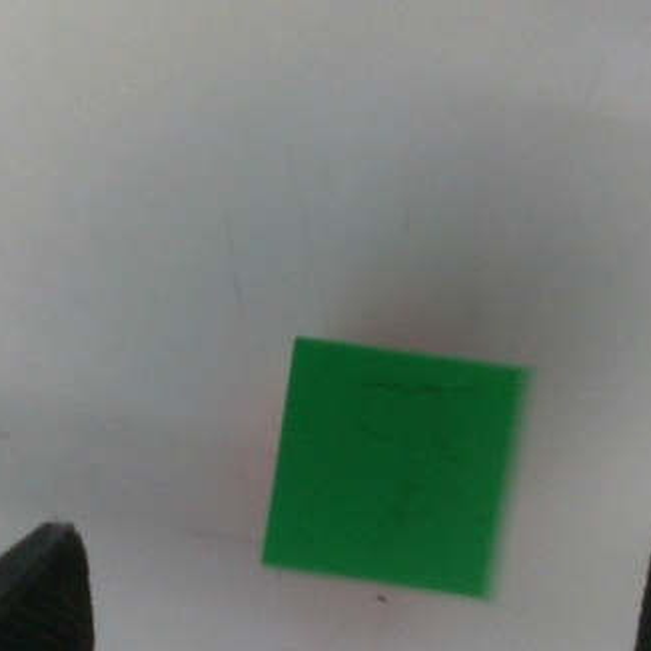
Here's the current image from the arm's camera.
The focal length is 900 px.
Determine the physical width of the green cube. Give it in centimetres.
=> roughly 4.9 cm
